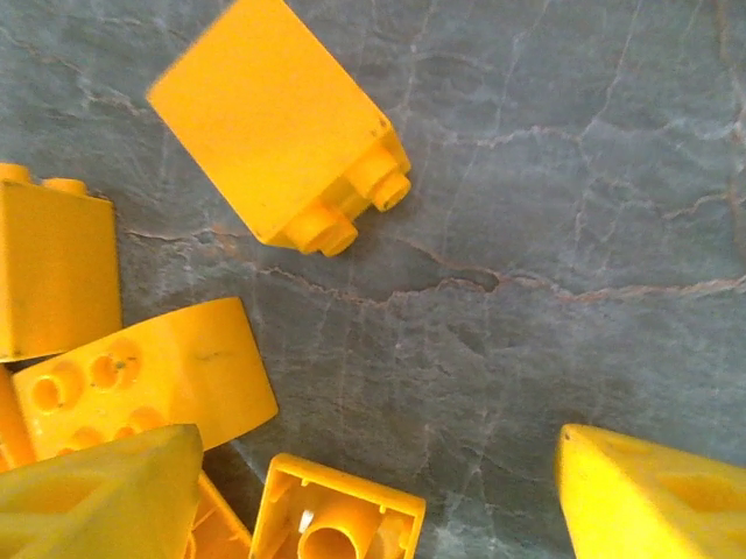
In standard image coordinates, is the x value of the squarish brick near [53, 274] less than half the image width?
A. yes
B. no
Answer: A
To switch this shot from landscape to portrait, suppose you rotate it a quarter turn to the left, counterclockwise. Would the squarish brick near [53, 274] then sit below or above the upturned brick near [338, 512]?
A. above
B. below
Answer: B
